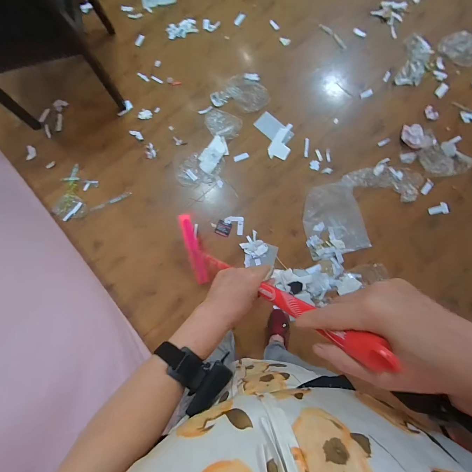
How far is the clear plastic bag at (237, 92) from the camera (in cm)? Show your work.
Edge pixels: (210, 95), (269, 95)
Actual size ≈ 31.0 cm
Size in pixels = 269 - 210 = 59 px
Focal length ≈ 250 px
Depth = focal length × actual size / size in pixels = 250 × 31.0 / 59 = 131.4 cm
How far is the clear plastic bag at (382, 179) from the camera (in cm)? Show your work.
Edge pixels: (344, 175), (419, 194)
Actual size ≈ 38.3 cm
Size in pixels = √((419 - 344)² + (194 - 175)²) = 77 px
Depth = focal length × actual size / size in pixels = 250 × 38.3 / 77 = 124.4 cm
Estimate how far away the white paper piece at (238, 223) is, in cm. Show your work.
Edge pixels: (223, 220), (244, 220)
Actual size ≈ 10.2 cm
Size in pixels = 244 - 223 = 21 px
Depth = focal length × actual size / size in pixels = 250 × 10.2 / 21 = 121.4 cm
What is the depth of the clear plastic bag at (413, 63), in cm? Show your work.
Edge pixels: (417, 34), (400, 86)
Actual size ≈ 28.2 cm
Size in pixels = √((417 - 400)² + (86 - 34)²) = 55 px
Depth = focal length × actual size / size in pixels = 250 × 28.2 / 55 = 128.2 cm
